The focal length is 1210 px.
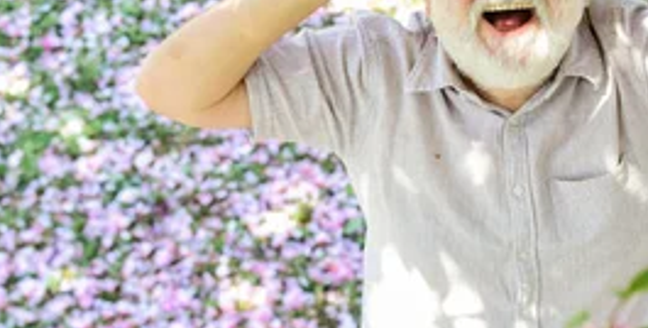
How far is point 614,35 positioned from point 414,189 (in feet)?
1.16

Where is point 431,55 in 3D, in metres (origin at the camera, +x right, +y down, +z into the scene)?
(0.15, -0.15, 1.69)

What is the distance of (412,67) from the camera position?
1.71 meters

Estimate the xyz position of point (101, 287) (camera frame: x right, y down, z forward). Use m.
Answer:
(-0.65, 0.36, 3.57)

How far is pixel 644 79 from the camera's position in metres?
1.63

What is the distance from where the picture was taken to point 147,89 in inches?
66.3

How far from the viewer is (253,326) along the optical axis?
3.47m

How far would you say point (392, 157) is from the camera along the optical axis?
5.57 feet

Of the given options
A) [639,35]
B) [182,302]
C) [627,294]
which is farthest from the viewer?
[182,302]

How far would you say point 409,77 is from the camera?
169 cm

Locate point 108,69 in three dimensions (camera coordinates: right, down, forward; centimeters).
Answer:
(-72, -32, 408)

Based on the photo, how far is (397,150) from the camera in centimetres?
169

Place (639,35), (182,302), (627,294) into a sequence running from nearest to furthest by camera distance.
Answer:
1. (627,294)
2. (639,35)
3. (182,302)

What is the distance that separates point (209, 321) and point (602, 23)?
2032 mm

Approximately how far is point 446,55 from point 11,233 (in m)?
2.33

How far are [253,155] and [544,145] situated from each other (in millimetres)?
2270

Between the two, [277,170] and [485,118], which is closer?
[485,118]

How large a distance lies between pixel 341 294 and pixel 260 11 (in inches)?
79.5

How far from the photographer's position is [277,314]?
349cm

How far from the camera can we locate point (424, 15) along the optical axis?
1.86 meters

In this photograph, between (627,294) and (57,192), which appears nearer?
(627,294)

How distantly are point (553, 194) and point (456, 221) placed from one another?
139 millimetres
